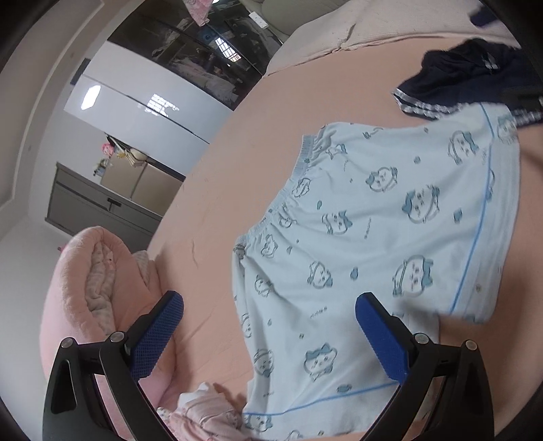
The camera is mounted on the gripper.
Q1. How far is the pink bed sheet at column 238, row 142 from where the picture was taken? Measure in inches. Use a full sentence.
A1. In this image, the depth of the pink bed sheet at column 238, row 142 is roughly 22.5 in.

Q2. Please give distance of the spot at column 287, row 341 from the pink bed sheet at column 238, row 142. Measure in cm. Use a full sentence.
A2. Measured in 3D, the distance from the spot at column 287, row 341 to the pink bed sheet at column 238, row 142 is 53.6 cm.

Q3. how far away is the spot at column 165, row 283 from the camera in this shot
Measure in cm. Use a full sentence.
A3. The spot at column 165, row 283 appears at a camera distance of 51.4 cm.

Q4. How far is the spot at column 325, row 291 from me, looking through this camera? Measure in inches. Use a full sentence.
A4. The spot at column 325, row 291 is at a depth of 8.3 in.

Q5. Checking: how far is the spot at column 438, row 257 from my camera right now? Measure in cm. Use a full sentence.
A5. The spot at column 438, row 257 lies at roughly 13.6 cm from the camera.

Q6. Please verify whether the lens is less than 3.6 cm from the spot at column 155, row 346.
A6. no

